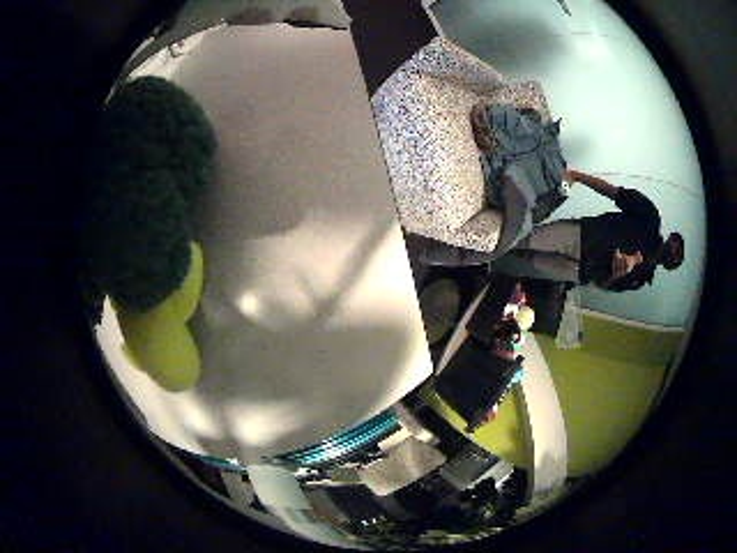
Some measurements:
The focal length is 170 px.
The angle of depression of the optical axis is 56°.
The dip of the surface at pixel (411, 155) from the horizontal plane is 86°.
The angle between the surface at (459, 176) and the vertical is 89°.
